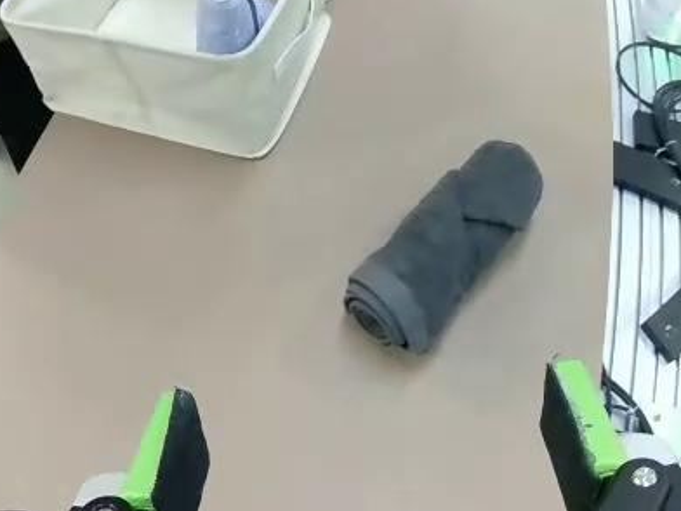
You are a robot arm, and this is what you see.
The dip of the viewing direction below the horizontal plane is 65°.
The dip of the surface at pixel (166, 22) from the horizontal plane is 1°.
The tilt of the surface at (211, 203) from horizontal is 0°.
